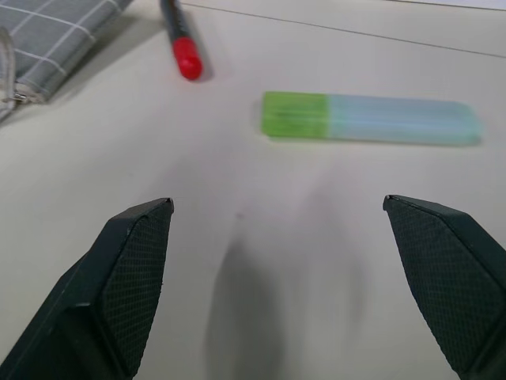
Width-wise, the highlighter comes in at 1 in.
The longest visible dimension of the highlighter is 5 in.
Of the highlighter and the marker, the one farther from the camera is the marker.
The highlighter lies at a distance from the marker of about 5 in.
